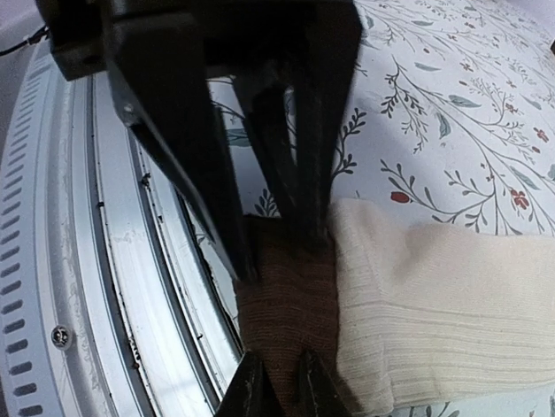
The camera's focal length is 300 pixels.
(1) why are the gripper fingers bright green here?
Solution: They aren't green, the gripper fingers are black.
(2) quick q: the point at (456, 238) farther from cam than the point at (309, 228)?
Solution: yes
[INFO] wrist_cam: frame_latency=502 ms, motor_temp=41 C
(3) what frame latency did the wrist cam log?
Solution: 502 ms
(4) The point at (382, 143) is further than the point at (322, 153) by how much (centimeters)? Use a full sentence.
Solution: The depth of the point at (382, 143) exceeds that of the point at (322, 153) by 7.9cm.
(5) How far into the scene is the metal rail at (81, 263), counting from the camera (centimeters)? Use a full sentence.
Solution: The depth of the metal rail at (81, 263) is 12.6cm.
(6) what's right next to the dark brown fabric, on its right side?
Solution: cream ribbed fabric
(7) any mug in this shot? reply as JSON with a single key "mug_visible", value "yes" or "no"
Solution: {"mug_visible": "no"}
